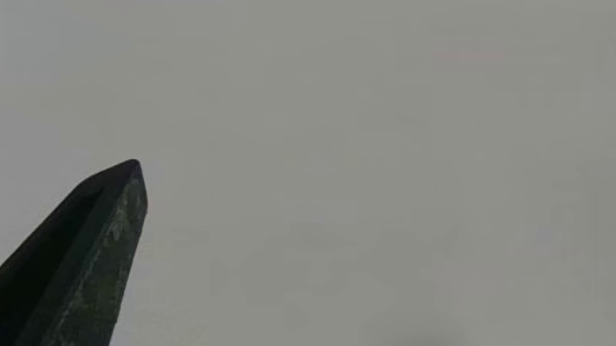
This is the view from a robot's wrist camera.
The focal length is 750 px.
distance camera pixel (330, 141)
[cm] 26.2 cm.
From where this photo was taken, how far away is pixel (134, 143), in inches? 10.6 in.
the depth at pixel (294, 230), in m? 0.233 m.
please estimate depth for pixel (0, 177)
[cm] 26.2 cm.
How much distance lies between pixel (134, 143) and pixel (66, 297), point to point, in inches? 7.3 in.
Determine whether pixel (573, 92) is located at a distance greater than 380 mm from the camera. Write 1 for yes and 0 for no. 0
